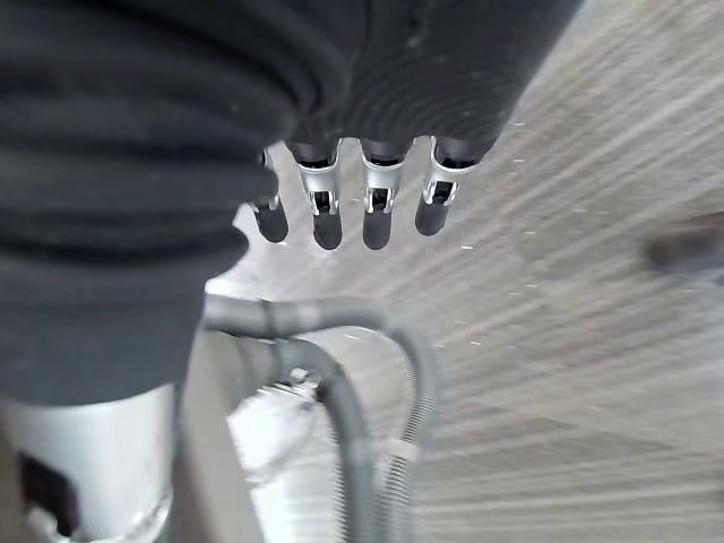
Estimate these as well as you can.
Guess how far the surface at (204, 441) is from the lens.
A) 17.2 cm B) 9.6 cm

A

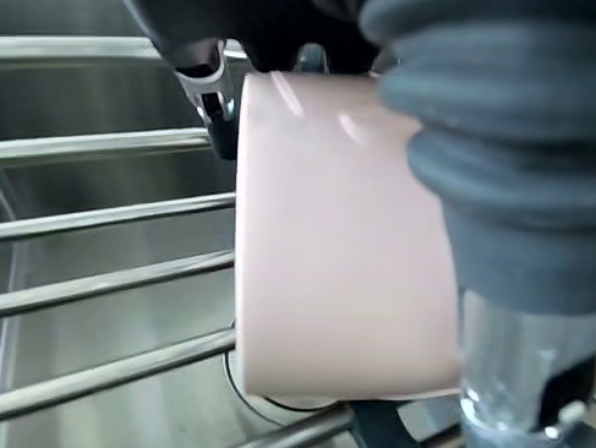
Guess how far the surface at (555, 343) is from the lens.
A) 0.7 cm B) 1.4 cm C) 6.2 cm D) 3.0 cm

C

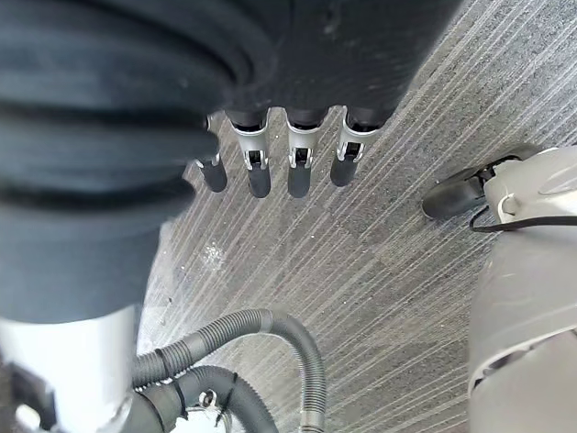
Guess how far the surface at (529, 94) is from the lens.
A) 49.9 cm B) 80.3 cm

A

